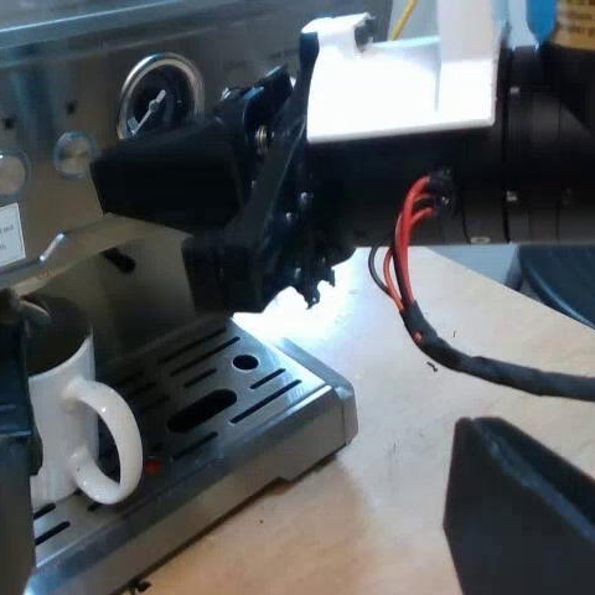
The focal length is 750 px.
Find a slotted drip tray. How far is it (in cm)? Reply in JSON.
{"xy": [236, 418], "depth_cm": 48.7}
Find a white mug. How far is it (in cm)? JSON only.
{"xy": [68, 399], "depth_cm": 38.5}
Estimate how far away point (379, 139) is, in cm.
20.5
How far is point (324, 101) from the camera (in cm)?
21.2
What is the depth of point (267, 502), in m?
0.51
